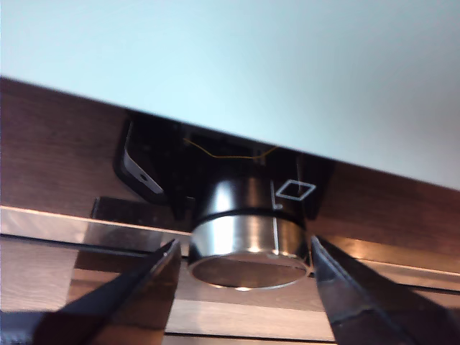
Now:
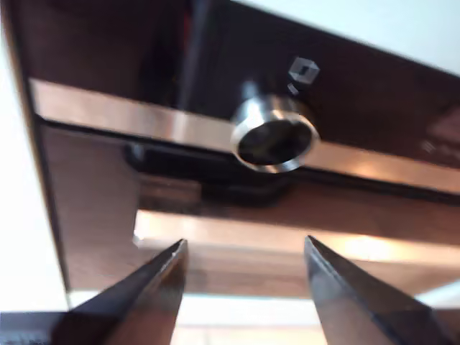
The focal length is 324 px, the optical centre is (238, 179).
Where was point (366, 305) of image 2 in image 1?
on the gripper
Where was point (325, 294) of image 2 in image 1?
on the gripper
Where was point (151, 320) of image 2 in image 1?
on the gripper
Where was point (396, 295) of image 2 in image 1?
on the gripper
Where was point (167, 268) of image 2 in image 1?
on the gripper
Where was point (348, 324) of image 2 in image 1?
on the gripper
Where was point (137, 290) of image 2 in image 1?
on the gripper
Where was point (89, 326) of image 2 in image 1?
on the gripper
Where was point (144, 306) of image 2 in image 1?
on the gripper
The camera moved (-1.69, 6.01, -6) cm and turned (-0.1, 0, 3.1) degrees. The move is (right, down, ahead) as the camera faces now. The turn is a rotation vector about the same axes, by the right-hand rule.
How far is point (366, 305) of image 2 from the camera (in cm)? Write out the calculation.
Match in image 1: it moves with the camera, so can't triangulate
Depth ≈ 8.1 cm
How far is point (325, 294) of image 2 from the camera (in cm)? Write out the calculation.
Match in image 1: it moves with the camera, so can't triangulate
Depth ≈ 10.6 cm
